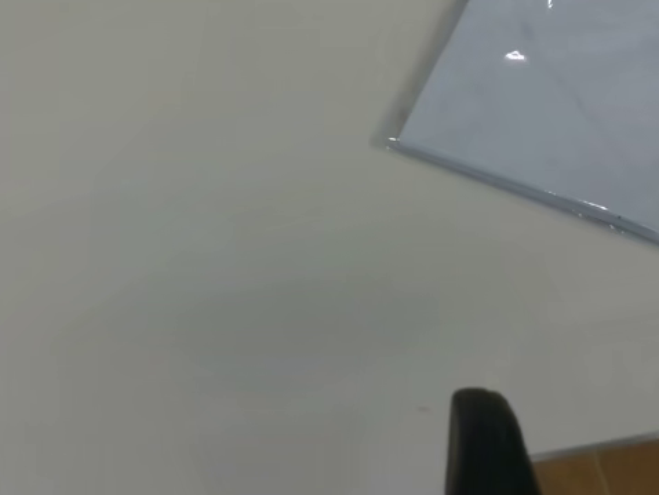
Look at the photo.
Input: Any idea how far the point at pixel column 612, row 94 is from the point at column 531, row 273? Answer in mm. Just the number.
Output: 142
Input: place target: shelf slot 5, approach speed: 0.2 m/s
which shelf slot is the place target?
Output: The place target is shelf slot 5.
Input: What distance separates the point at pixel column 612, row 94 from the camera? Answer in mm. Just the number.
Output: 560
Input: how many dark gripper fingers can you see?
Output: There is one dark finger visible.
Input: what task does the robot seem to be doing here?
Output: Unclear, possibly reaching for something on the table
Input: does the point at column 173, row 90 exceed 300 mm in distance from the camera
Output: Yep
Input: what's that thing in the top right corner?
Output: It's a flat, pale grey-blue item with a shiny clear plastic edge.
